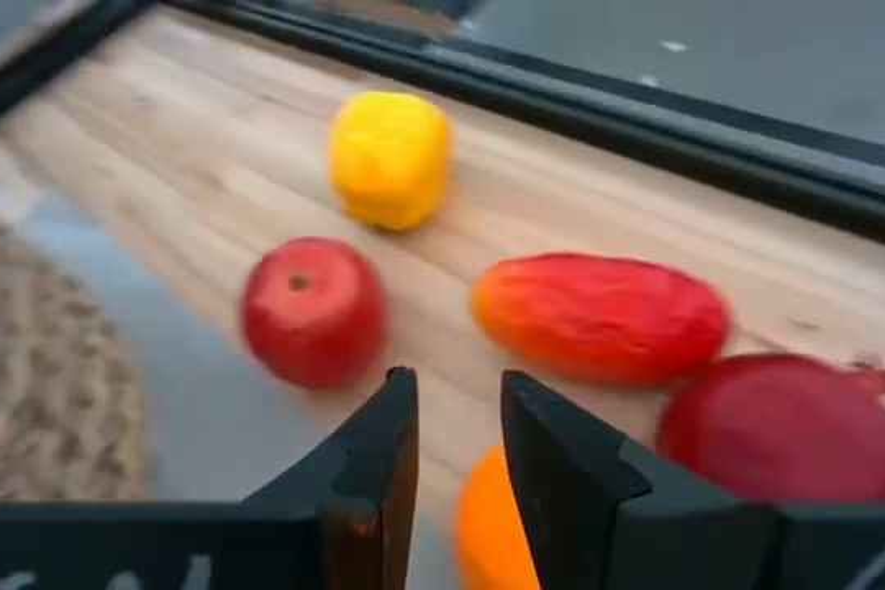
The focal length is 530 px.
> To aim at the yellow pepper at pixel (390,156), where should the TCP go, across and up or down?
(A) 2.6 centimetres right and 2.5 centimetres down (B) 2.6 centimetres left and 2.5 centimetres up (C) 2.6 centimetres right and 2.5 centimetres up (D) 2.6 centimetres left and 2.5 centimetres down
(B) 2.6 centimetres left and 2.5 centimetres up
> What distance along the pointing axis separates the jaws from the red apple?
(A) 14.0 centimetres (B) 7.7 centimetres
(A) 14.0 centimetres
> In tool terms, how much left/right and up/down until the tool tip points at the dark red fruit?
(A) 11.9 centimetres left and 5.2 centimetres down (B) 11.9 centimetres right and 5.2 centimetres up (C) 11.9 centimetres right and 5.2 centimetres down (D) 11.9 centimetres left and 5.2 centimetres up
(C) 11.9 centimetres right and 5.2 centimetres down
> aim check on the orange-red pepper at pixel (600,317), tolerance 3 centimetres
(A) Yes (B) No
(B) No
> If the end effector travels 20 centimetres straight along where it's pointed, does it stop short of the orange-red pepper at pixel (600,317)?
(A) Yes (B) No
(B) No
